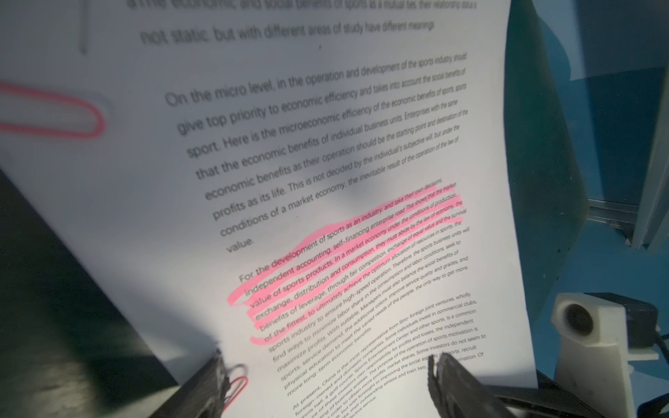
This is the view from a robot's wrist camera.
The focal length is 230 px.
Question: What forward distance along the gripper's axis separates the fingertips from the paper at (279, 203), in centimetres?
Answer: 2.2

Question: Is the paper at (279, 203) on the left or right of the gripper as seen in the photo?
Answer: left

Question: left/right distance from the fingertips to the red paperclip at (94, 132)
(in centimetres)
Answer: left by 5.7

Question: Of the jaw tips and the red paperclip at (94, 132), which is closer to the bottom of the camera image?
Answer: the jaw tips

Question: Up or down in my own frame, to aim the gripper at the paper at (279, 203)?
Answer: up

